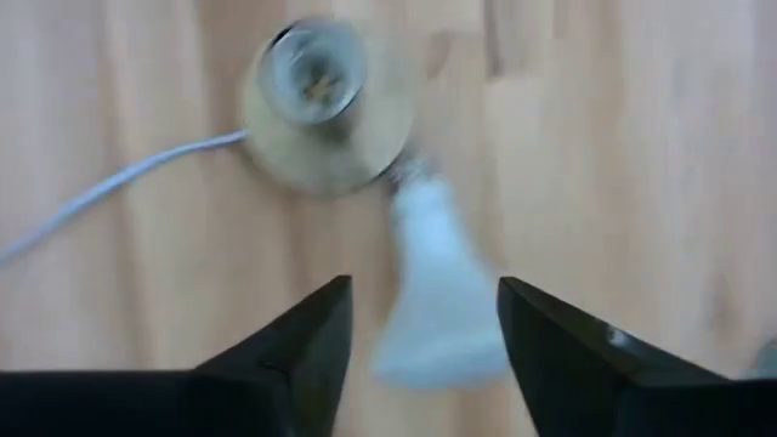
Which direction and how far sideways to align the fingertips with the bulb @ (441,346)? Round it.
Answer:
right 2 cm
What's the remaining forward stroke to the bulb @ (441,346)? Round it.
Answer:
11 cm
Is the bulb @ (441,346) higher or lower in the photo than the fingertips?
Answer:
lower
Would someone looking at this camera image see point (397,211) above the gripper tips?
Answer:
yes
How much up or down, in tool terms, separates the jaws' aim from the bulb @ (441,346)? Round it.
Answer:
down 10 cm
